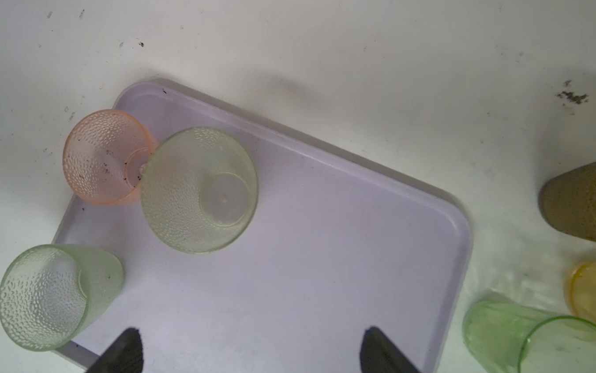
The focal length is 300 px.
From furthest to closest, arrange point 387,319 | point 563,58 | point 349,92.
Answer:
point 563,58 → point 349,92 → point 387,319

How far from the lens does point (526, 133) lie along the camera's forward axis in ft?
1.11

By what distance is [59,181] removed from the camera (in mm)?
287

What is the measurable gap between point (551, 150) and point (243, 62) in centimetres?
32.5

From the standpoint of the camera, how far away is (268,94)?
1.041 ft

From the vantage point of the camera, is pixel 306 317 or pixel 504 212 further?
pixel 504 212

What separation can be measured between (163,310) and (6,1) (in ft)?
1.27

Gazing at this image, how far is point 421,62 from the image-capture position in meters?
0.34

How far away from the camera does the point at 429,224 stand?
0.32m

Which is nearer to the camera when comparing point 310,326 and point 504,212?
point 310,326

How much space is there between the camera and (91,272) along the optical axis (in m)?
0.21

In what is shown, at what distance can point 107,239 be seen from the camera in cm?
28.5

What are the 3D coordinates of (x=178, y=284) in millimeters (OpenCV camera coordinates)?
(-121, 91, 288)

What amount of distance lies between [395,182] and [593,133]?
20.5 centimetres

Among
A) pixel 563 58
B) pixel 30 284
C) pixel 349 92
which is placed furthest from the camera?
pixel 563 58

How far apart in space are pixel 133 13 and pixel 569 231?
19.22 inches

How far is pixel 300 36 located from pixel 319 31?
0.069ft

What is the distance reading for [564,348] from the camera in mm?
282

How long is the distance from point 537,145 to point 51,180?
508mm

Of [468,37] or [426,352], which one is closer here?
[426,352]

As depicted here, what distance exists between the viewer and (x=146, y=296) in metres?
0.28

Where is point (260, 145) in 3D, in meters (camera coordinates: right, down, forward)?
(-0.041, -0.041, 0.308)

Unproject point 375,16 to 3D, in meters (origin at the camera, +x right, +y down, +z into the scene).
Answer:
(0.083, -0.177, 0.337)
